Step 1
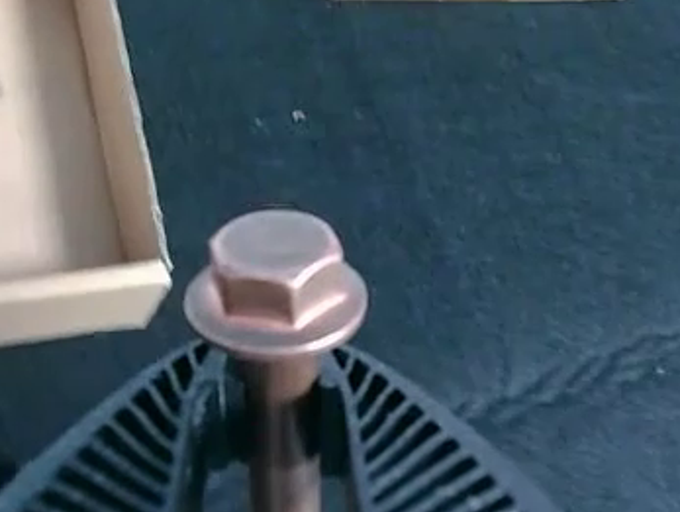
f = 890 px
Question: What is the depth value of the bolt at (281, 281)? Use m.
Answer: 0.100m

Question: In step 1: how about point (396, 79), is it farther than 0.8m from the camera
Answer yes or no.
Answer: no

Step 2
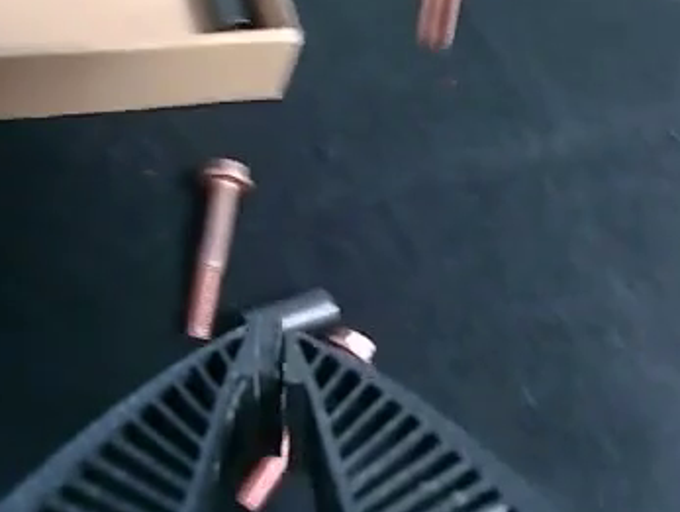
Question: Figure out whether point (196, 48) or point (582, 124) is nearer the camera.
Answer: point (196, 48)

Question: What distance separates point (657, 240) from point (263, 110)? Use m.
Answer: 0.191m

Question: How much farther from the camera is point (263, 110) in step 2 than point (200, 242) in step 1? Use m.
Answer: 0.085m

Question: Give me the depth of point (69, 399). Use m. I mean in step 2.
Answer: 0.304m

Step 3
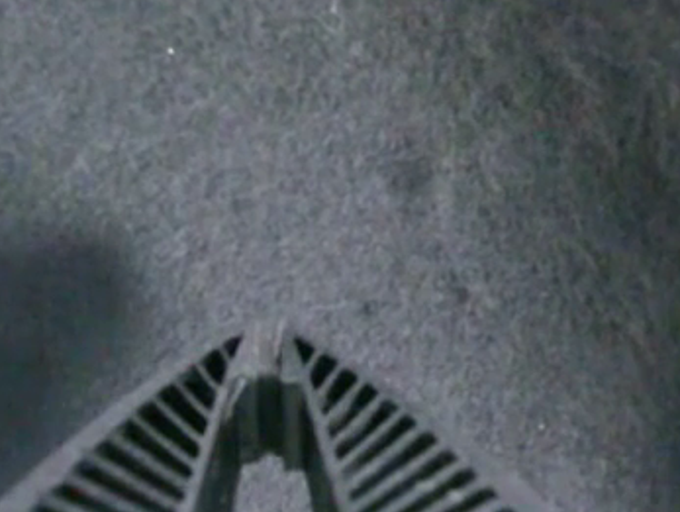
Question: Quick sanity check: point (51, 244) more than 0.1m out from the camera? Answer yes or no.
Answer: yes

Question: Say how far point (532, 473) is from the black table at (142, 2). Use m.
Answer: 0.107m

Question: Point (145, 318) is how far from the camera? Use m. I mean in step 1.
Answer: 0.277m

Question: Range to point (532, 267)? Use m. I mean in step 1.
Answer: 0.358m

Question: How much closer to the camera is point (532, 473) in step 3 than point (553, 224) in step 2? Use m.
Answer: 0.242m

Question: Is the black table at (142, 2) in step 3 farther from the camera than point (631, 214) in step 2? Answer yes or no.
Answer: no

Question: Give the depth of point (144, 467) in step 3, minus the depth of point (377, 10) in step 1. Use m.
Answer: -0.280m

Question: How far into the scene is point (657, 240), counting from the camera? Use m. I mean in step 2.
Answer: 0.412m

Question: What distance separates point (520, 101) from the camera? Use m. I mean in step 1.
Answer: 0.397m

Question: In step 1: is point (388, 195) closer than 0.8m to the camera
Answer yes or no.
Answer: yes

